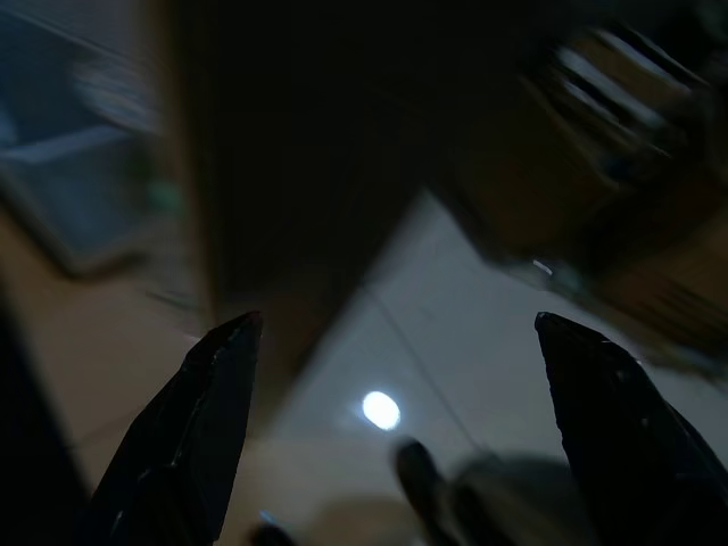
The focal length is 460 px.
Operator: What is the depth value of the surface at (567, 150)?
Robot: 76.6 cm
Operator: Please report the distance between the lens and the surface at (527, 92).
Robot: 75.2 cm
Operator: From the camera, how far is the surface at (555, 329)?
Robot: 10.3 cm
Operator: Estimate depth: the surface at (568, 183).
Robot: 78.2 cm
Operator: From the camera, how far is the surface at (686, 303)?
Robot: 79.3 cm
